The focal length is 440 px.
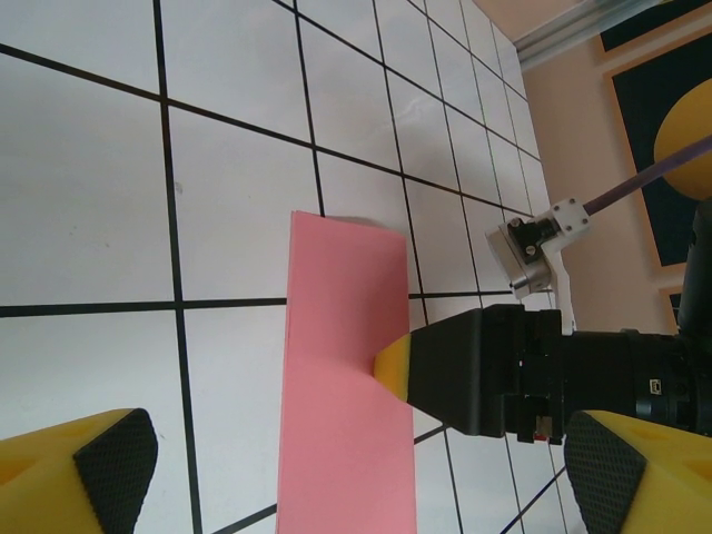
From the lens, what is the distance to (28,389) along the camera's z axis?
0.490 ft

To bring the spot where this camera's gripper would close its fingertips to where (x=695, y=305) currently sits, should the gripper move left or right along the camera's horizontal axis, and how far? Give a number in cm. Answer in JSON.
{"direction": "right", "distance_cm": 15.1}

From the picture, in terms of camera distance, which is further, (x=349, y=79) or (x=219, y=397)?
(x=349, y=79)

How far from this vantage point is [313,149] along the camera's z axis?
28.5cm

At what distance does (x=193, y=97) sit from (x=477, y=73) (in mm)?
429

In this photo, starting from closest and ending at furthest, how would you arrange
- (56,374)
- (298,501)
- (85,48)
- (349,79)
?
1. (56,374)
2. (85,48)
3. (298,501)
4. (349,79)

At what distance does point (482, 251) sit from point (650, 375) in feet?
0.822

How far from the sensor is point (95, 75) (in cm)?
18.9

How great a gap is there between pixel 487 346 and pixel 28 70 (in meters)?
0.227

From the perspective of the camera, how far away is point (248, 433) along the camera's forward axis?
0.684 feet

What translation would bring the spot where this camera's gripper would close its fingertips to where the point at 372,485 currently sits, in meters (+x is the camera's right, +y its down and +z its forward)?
(0.009, 0.094, 0.166)

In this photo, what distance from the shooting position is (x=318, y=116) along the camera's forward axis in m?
0.296

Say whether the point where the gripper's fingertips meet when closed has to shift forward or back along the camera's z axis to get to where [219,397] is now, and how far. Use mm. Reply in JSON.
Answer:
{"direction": "forward", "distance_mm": 107}

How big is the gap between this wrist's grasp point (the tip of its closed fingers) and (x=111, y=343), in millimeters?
124

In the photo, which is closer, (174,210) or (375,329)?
(174,210)

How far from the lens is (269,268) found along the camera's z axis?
9.38 inches

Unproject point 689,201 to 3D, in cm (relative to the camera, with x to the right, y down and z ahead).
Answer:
(47.6, -9.6, 61.8)

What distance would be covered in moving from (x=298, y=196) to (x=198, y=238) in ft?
0.248

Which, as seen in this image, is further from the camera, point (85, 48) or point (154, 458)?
point (85, 48)

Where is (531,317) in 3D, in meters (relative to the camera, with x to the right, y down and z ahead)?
(0.090, 0.024, 0.223)

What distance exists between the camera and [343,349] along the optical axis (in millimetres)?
267

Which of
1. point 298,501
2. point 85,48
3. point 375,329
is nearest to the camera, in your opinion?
point 85,48

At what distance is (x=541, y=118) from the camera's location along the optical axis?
754 millimetres

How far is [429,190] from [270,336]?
221mm

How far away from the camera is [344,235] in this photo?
0.952 feet

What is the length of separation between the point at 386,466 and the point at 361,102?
0.259 metres

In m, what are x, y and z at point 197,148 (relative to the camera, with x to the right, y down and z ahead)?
(-0.079, -0.061, 0.220)
